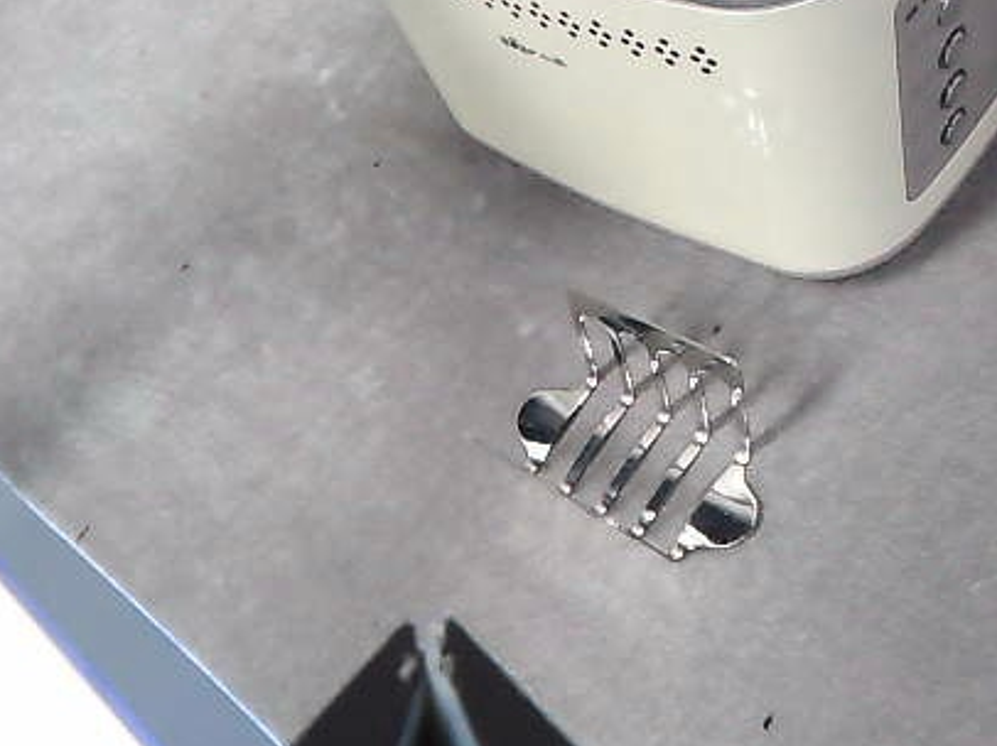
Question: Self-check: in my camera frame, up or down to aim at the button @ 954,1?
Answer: up

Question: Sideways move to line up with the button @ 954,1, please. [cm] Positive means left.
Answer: -16.2

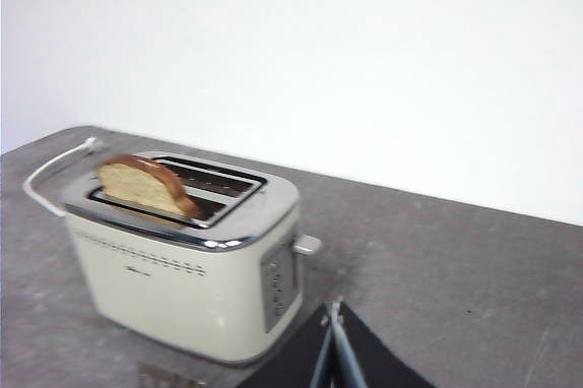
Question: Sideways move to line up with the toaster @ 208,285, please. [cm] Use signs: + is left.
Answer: 12.1

